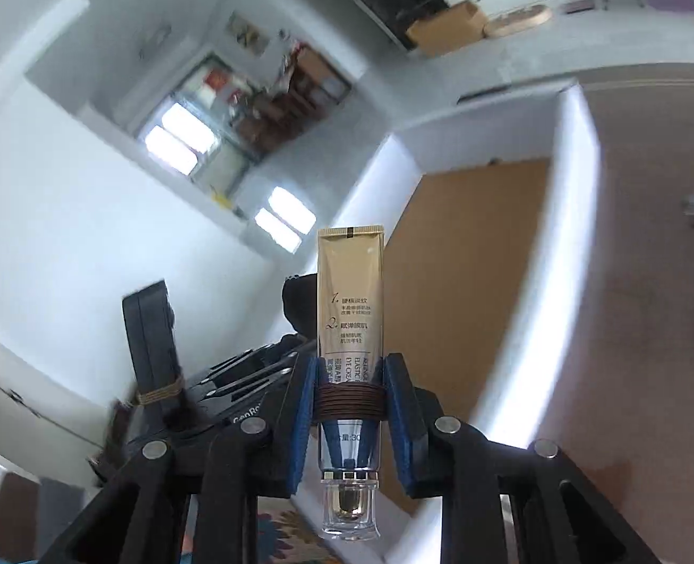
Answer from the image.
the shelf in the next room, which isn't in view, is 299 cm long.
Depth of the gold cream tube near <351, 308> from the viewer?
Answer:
The gold cream tube near <351, 308> lies at roughly 13.0 centimetres from the camera.
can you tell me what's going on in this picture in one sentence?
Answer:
a gripper with dark jaws is holding a gold cosmetic tube in front of a white tray with a brown bottom, in a tilted view of a room.
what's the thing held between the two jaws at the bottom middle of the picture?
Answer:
it's a gold cosmetic cream tube with a clear cap.
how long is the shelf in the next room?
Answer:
299 cm
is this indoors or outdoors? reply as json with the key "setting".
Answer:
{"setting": "indoors"}
